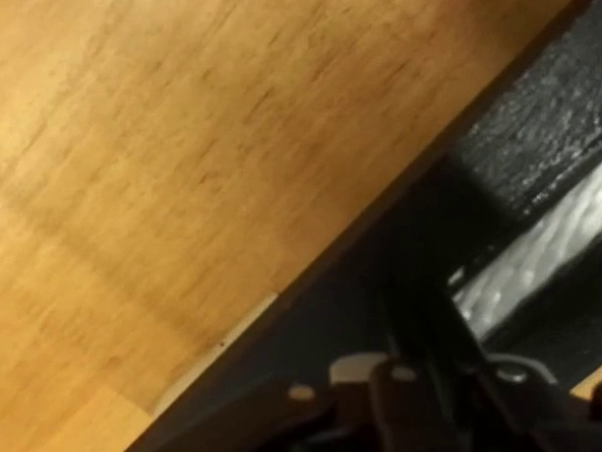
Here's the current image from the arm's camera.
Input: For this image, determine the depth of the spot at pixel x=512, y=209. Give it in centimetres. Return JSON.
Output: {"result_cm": 16.3}
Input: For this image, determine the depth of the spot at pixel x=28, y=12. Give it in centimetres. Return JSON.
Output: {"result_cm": 20.5}
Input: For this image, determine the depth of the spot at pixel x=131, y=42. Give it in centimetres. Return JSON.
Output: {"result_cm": 20.7}
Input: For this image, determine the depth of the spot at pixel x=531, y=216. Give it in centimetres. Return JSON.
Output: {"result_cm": 16.4}
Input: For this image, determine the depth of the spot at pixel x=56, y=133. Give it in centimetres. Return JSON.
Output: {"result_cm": 21.6}
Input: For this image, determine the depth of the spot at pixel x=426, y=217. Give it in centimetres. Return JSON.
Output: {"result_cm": 16.5}
